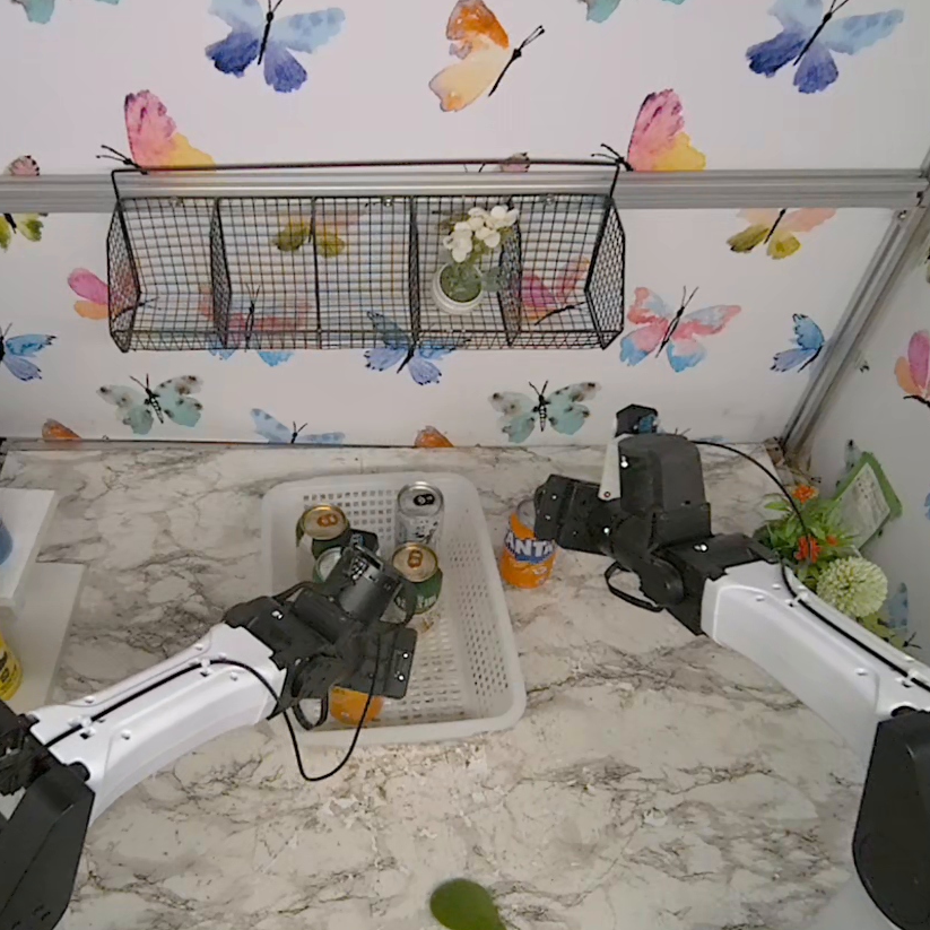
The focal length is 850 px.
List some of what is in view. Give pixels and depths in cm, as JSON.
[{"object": "silver drink can", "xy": [419, 504], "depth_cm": 97.5}, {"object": "orange Fanta can", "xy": [527, 559], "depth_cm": 102.3}, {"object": "potted flower plant", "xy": [798, 532], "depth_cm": 92.0}, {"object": "white flowers in vase", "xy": [475, 240], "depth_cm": 90.5}]
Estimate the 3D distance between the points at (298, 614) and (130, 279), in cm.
53.5
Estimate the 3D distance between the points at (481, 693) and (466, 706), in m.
0.033
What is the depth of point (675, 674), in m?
1.000
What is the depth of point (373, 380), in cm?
117.6
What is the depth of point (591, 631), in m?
1.045
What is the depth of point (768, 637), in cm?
58.8
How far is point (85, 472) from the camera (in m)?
1.207
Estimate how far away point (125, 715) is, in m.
0.510
